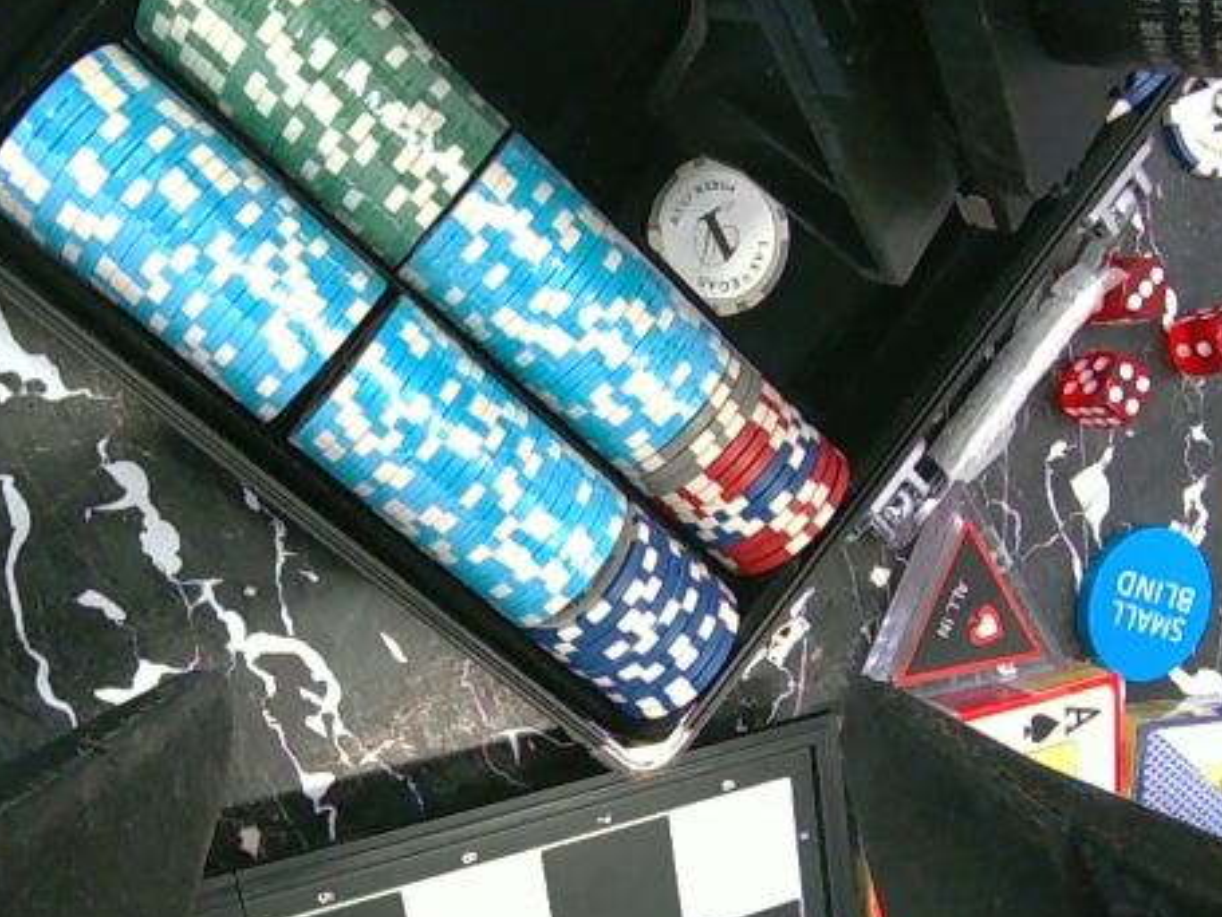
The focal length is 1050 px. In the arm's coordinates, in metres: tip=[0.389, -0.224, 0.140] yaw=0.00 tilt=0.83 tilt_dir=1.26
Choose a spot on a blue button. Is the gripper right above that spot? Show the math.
Blue button: at (1148, 580)
Going straight down, the gripper lands at: (410, 619)
Error right in the image ~ 0.241 m
Error up in the image ~ 0.001 m
Image right, in the arm's axes = (cos(yaw), sin(yaw)) = (cos(0.00), sin(0.00)) = (1.000, 0.000)
Image up, in the arm's axes = (-sin(yaw), cos(yaw)) = (0.000, 1.000)
Move = error right * image right + error up * image up = 0.241 * (1.000, 0.000) + 0.001 * (0.000, 1.000) = (0.241, 0.001) m
Target = tip + move = (0.389, -0.224) + (0.241, 0.001) = (0.630, -0.223) m
Distance to move = sqrt(0.241**2 + 0.001**2) = 0.241 m
Lined up (within 0.02 m)? 0.241 >= 0.02, so no
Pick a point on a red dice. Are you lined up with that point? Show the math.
Red dice: at (1108, 384)
Going straight down, the gripper lands at: (410, 619)
Error right in the image ~ 0.207 m
Error up in the image ~ 0.060 m
Image right, in the arm's axes = (cos(yaw), sin(yaw)) = (cos(0.00), sin(0.00)) = (1.000, 0.000)
Image up, in the arm's axes = (-sin(yaw), cos(yaw)) = (0.000, 1.000)
Move = error right * image right + error up * image up = 0.207 * (1.000, 0.000) + 0.060 * (0.000, 1.000) = (0.207, 0.060) m
Target = tip + move = (0.389, -0.224) + (0.207, 0.060) = (0.596, -0.164) m
Distance to move = sqrt(0.207**2 + 0.060**2) = 0.216 m
Lined up (within 0.02 m)? 0.216 >= 0.02, so no
